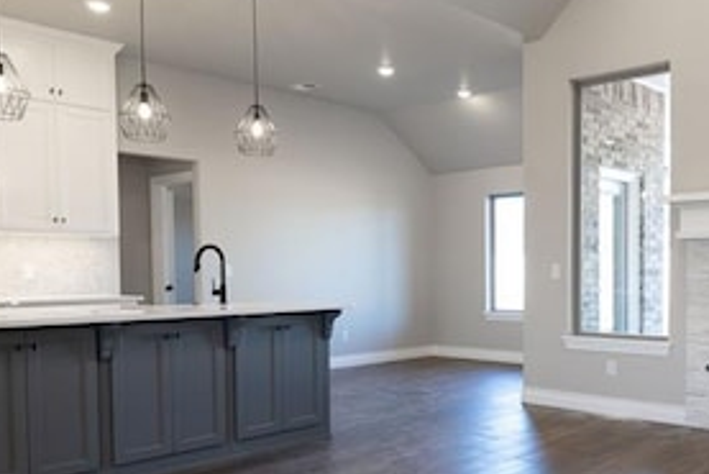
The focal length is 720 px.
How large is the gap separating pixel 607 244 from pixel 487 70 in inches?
95.1

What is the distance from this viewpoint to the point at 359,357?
9112 mm

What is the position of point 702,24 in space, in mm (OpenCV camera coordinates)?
(2537, -1540, 5037)

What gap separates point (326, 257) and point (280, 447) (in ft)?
13.6

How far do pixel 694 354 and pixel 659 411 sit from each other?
21.3 inches

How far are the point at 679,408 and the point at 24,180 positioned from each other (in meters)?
5.47

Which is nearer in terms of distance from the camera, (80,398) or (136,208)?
(80,398)

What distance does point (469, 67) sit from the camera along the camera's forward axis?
7314 mm

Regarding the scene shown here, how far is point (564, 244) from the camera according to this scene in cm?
586

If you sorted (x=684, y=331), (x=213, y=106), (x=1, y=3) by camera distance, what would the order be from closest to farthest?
(x=684, y=331)
(x=1, y=3)
(x=213, y=106)

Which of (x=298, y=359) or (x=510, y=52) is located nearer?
(x=298, y=359)

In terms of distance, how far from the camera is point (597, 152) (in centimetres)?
591

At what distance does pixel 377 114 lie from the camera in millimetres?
9495

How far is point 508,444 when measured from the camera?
4.68 metres

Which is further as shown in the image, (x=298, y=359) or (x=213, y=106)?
(x=213, y=106)

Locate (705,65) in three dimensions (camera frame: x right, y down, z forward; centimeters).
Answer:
(255, -124, 501)

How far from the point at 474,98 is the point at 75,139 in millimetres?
4193

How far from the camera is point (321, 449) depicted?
15.9ft

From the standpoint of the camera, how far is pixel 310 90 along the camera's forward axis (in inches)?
334

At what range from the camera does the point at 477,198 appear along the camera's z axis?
9.57 m

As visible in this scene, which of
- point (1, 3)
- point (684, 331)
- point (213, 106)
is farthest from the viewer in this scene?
point (213, 106)

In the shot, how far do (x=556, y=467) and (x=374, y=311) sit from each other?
17.6 ft

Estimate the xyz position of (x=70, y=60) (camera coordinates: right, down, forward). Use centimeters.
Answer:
(-228, -143, 669)
